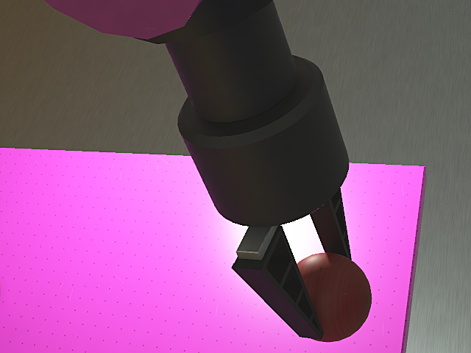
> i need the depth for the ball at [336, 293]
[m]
0.475 m
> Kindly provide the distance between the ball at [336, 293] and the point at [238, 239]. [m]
0.458 m
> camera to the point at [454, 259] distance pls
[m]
1.616 m
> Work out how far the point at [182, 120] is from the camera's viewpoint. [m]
0.409 m
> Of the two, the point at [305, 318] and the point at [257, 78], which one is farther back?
the point at [305, 318]
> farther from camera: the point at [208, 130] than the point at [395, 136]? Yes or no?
no
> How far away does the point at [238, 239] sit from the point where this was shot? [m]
0.929 m
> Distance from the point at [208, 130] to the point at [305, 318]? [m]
0.134 m
